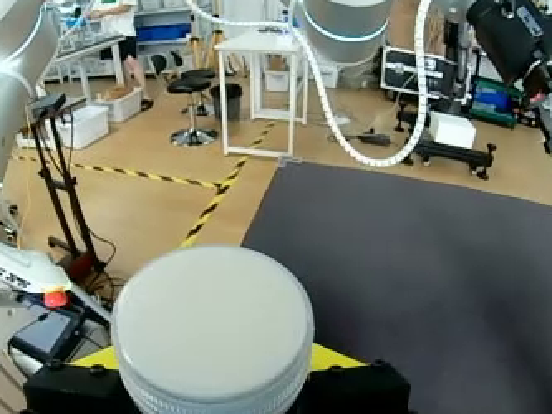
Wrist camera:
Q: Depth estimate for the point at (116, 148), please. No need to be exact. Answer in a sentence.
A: Measured from the camera, the point at (116, 148) is 2.4 m away.
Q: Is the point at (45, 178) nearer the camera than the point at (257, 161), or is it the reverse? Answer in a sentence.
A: Of the point at (45, 178) and the point at (257, 161), the one in front from the camera's view is the point at (45, 178).
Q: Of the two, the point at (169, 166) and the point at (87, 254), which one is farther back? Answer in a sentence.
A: Looking at the point at (169, 166) and the point at (87, 254), the one further back is the point at (169, 166).
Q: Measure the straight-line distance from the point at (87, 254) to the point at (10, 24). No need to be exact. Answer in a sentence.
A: Going straight from the point at (87, 254) to the point at (10, 24) covers 1.2 m.
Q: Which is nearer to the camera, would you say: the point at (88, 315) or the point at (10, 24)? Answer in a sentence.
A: Looking at the point at (88, 315) and the point at (10, 24), what sits nearer the lens is the point at (10, 24).
